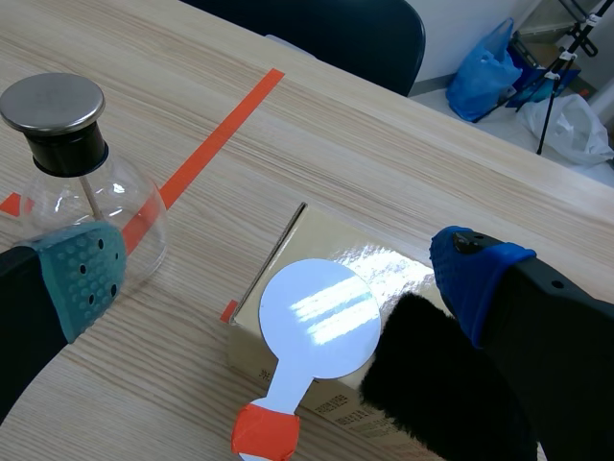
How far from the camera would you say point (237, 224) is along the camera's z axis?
1.197 feet

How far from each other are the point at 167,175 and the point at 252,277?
14.2 cm

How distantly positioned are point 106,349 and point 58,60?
0.37 m

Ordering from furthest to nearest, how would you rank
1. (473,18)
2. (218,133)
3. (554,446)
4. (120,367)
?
(473,18), (218,133), (120,367), (554,446)

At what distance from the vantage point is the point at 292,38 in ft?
1.90

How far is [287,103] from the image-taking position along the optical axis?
1.559 feet

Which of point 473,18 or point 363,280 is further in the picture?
point 473,18

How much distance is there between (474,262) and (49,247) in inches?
3.88

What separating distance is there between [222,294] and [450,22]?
1.58m

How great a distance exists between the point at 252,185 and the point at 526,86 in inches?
70.17

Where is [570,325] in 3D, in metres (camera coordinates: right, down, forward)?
(0.046, 0.017, 0.066)

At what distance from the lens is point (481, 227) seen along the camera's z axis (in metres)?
0.42

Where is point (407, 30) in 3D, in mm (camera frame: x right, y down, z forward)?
(136, -285, 536)

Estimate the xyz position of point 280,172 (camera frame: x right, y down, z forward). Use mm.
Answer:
(-35, -61, 411)

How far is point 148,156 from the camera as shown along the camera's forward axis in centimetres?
39.1

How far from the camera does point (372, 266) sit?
246mm

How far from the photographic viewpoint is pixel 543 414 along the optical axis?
72mm

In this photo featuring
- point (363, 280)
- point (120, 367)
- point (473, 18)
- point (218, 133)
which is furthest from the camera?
point (473, 18)

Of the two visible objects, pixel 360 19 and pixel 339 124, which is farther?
pixel 360 19

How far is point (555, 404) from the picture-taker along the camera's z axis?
0.226 feet

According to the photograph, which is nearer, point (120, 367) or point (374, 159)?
point (120, 367)

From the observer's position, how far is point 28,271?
0.08 meters

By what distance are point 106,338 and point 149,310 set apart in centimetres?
3.6
